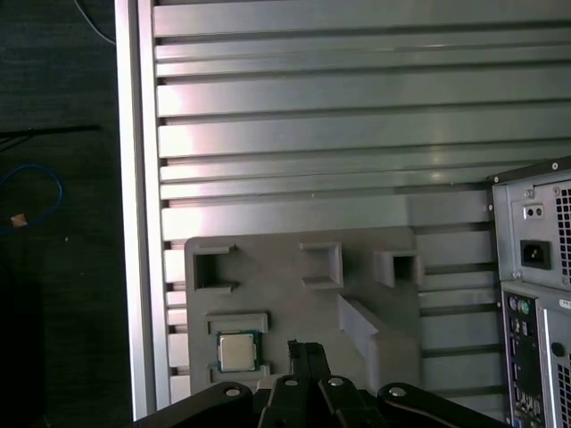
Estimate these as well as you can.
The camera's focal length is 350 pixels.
Operator: which of the spot at (26, 204) and the grey tray near (268, 302) does the camera see from farther away
Format: JSON
Robot: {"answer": "spot at (26, 204)"}
Operator: So how far away from us is the spot at (144, 50) in this picture (cm)? Format: JSON
Robot: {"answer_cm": 34.2}
Operator: So how far away from us is the cpu near (238, 350) in this picture (cm)? Format: JSON
Robot: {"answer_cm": 31.5}
Operator: What is the distance between the camera and the spot at (195, 240) (cm)? Format: JSON
Robot: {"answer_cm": 33.3}
Operator: What distance is there between the spot at (154, 395) and the grey tray near (268, 302) (cm)? Format: JSON
Robot: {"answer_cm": 14.2}
Operator: does the spot at (154, 395) sit further than 20 centimetres away from the lens
Format: JSON
Robot: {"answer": true}
